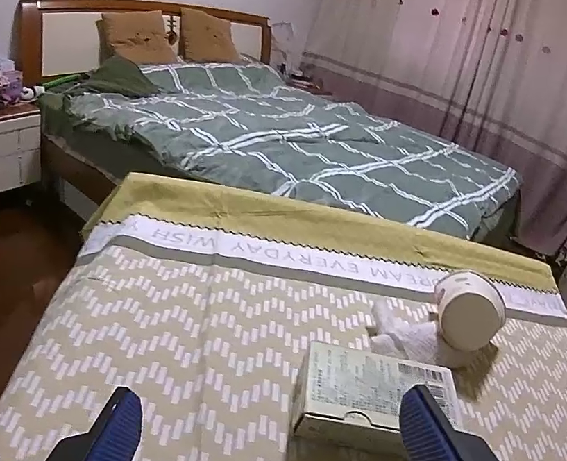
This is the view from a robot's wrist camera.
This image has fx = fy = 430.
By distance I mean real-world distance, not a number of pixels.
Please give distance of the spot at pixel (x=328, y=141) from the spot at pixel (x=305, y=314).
139 cm

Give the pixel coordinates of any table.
(x=200, y=317)

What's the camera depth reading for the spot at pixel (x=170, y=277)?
39 cm

